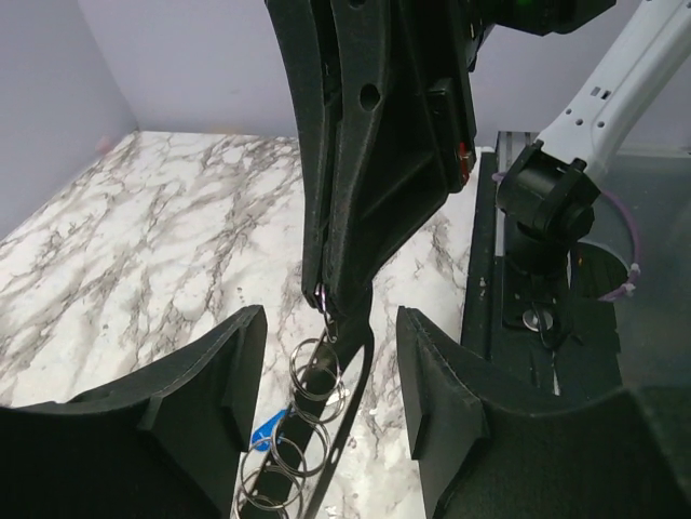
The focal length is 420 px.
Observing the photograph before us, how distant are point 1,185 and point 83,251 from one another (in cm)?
19.6

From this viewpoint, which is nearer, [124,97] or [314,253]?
[314,253]

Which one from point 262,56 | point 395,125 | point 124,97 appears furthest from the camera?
point 124,97

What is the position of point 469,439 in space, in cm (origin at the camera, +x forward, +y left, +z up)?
(6.4, -1.8, -2.7)

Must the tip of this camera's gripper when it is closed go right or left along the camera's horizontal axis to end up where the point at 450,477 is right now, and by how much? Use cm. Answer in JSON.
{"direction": "right", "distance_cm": 2.5}

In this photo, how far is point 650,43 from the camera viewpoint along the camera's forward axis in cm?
36.0

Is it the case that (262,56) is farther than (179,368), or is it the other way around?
(262,56)

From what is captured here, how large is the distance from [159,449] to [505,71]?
0.721 meters

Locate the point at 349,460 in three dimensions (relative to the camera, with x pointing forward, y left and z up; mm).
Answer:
(377, 0, -174)

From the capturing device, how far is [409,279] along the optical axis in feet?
1.704

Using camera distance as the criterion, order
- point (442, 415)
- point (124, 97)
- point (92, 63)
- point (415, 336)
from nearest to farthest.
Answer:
point (442, 415) → point (415, 336) → point (92, 63) → point (124, 97)

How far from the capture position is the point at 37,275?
1.950 ft

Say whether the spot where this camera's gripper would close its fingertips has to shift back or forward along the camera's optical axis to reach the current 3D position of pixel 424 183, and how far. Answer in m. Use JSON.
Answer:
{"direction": "forward", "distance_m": 0.044}

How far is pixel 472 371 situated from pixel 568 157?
1.229 feet

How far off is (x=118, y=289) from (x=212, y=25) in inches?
18.60

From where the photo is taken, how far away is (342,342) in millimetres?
172

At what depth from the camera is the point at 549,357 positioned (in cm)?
42.6

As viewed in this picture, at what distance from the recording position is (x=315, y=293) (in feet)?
0.556

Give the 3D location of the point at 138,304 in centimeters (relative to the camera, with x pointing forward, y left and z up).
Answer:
(53.5, 26.7, -5.0)

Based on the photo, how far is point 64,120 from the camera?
29.53 inches

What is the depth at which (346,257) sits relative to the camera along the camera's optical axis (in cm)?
16.1

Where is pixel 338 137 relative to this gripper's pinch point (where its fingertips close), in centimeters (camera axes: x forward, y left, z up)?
(1.7, -0.3, 6.9)

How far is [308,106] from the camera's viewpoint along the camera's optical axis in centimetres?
16.8

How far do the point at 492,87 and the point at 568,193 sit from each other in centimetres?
35.7

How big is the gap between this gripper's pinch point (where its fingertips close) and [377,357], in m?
0.309

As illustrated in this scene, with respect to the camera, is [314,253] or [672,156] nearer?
[314,253]

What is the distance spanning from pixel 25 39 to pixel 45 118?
0.118 m
